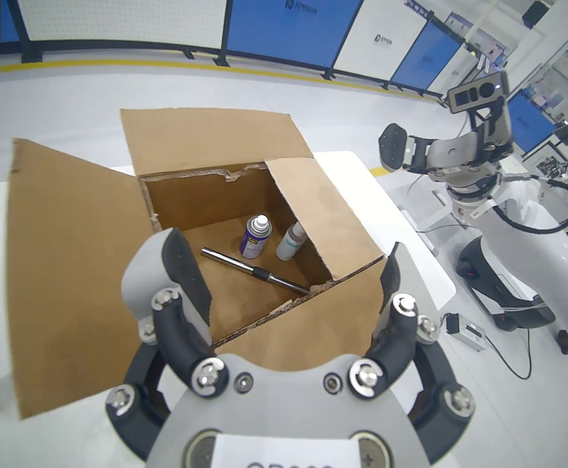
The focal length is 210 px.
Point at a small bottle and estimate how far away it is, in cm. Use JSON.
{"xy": [294, 236], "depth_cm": 38.3}
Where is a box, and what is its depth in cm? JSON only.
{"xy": [207, 169], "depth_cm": 31.9}
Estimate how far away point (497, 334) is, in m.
1.424
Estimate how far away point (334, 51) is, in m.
2.552
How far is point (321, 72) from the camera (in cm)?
275.4
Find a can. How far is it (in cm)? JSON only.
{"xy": [259, 228], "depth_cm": 35.4}
